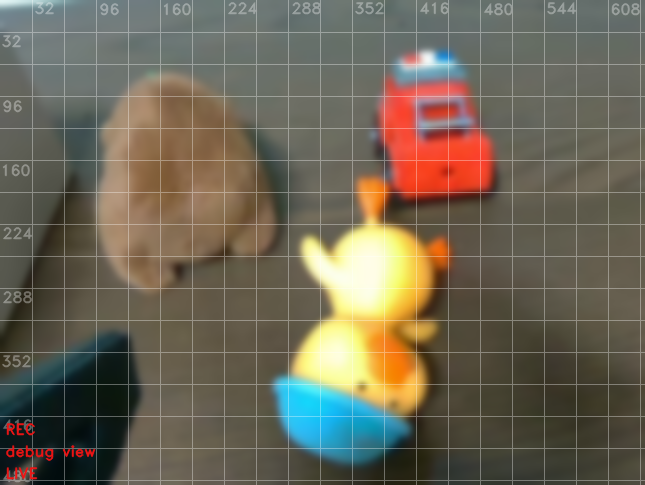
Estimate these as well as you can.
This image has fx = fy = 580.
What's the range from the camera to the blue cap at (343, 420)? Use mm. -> 202
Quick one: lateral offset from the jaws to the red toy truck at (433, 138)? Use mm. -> 16 right
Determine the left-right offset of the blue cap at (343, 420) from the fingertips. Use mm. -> 21 left
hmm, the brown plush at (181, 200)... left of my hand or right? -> left
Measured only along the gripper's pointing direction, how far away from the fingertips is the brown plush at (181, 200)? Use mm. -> 174
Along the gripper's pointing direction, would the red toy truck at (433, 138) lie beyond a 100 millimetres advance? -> Yes
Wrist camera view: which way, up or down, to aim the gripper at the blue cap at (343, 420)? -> down
